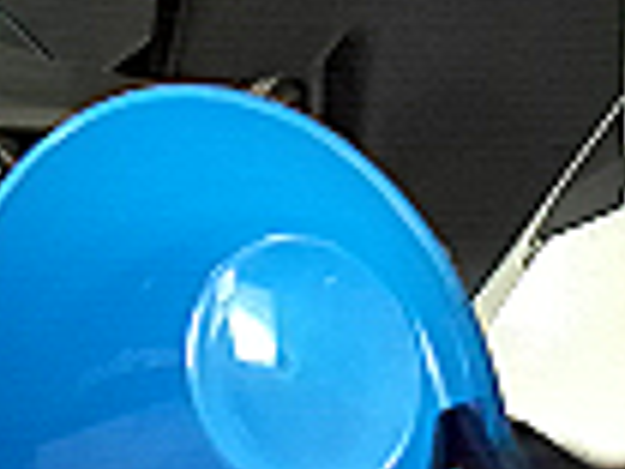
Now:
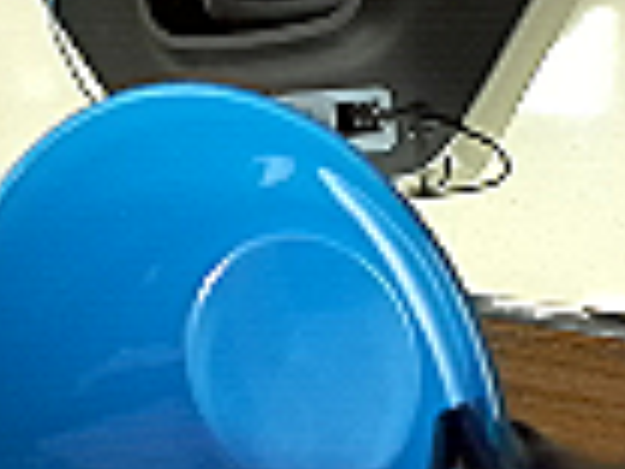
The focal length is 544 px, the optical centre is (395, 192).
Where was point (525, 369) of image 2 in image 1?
out of view
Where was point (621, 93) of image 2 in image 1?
[557, 364]
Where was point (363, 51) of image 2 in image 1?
hidden
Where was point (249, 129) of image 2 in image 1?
moved
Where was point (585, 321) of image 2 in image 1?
out of view
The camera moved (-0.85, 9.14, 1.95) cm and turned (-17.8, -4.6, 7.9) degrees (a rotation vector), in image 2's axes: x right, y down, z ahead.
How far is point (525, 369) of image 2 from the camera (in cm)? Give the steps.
Match in image 1: out of view, so can't triangulate
Depth by eye ≈ 84.7 cm
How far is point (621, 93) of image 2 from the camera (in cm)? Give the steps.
Match in image 1: (557, 364)
Lens distortion: small
Without the rotation = (557, 364) rotated by (17.8, 4.6, -7.9) degrees = (609, 166)
Parallax in y = 166 − 93 = 73 px
Pixels from centre = 166 − 192 = -26 px
Depth = (focal length × move down − pixels from centre × move ahead) ÷ parallax = (544 × 9.14 − (-26) × 1.95) ÷ 73 = (4972.16 − (-50.7)) ÷ 73 = 5022.86 ÷ 73 = 68.8 cm
